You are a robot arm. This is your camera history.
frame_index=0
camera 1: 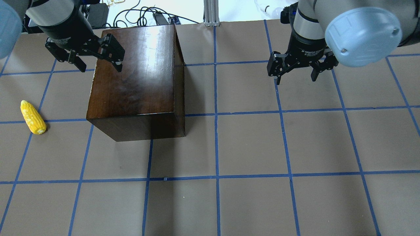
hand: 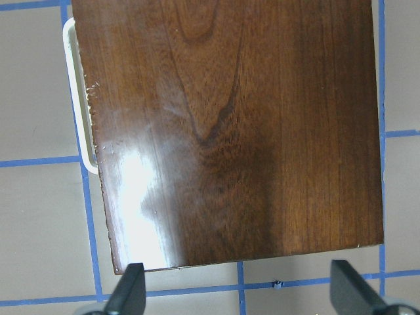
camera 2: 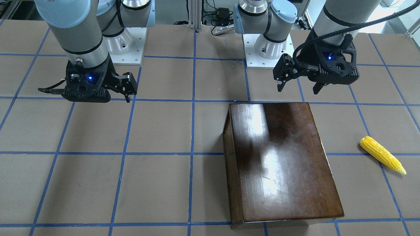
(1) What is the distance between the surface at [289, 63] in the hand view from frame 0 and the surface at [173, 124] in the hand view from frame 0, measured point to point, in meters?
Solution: 0.104
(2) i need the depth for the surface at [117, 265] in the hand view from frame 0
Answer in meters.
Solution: 0.261
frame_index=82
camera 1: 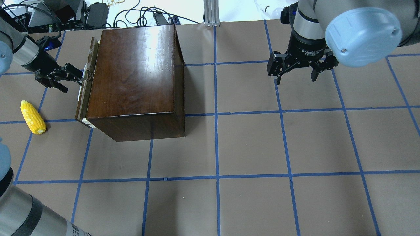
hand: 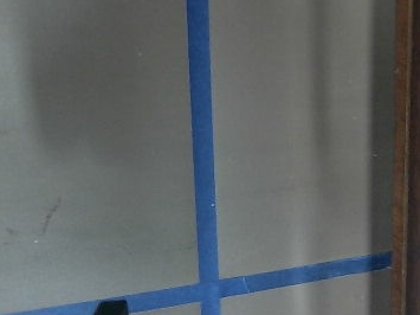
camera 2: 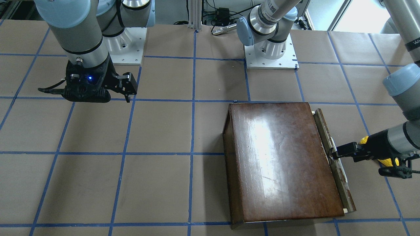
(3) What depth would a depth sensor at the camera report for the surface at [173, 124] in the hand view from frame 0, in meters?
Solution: 0.246
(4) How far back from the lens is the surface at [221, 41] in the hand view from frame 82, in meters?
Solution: 0.248
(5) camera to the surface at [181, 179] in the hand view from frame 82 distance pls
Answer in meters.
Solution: 0.263
